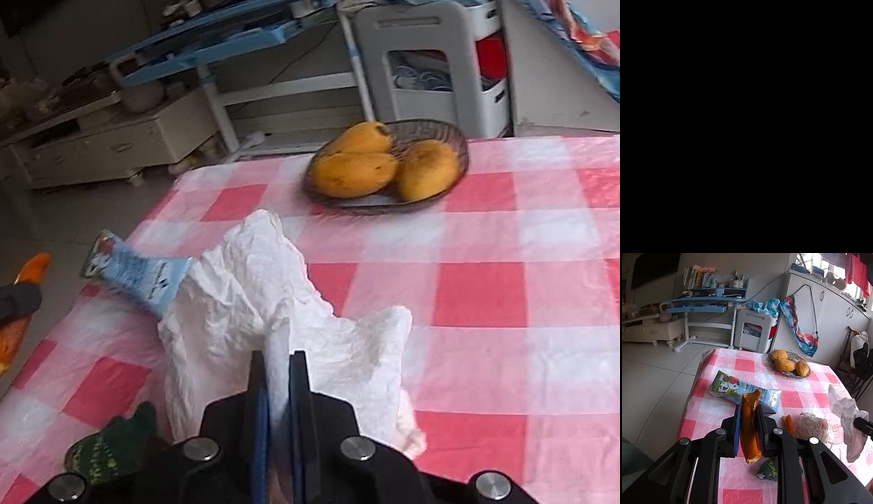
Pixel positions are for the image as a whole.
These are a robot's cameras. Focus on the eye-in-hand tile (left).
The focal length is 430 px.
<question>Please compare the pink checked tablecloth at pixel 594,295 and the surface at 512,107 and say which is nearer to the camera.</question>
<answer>the pink checked tablecloth at pixel 594,295</answer>
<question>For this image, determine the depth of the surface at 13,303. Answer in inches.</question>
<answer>7.3 inches</answer>
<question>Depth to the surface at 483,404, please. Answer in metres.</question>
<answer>0.187 metres</answer>
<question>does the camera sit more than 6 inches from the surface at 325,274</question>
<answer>yes</answer>
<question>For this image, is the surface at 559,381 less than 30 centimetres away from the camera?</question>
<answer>yes</answer>
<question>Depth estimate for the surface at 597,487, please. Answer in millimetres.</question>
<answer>132 millimetres</answer>
